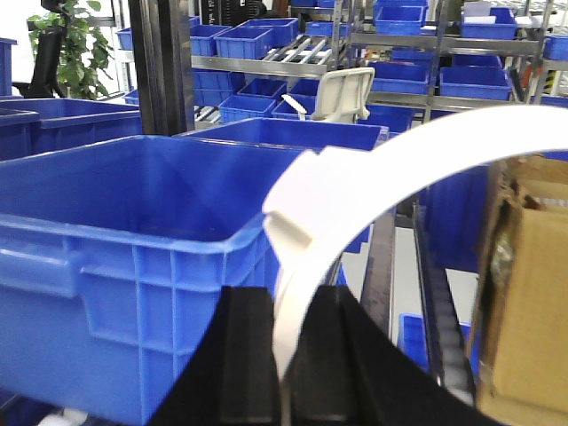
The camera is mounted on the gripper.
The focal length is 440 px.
(1) Give me the range from the camera to the cardboard box at (527,293). In cm, please.
Solution: 34.6cm
(2) Between the big blue bin at (134,267) and the pipe at (355,186), which is further from where the shot was taken?
Solution: the big blue bin
(3) Estimate the distance from the camera to the point at (328,180). In cm, please.
Solution: 10.8cm
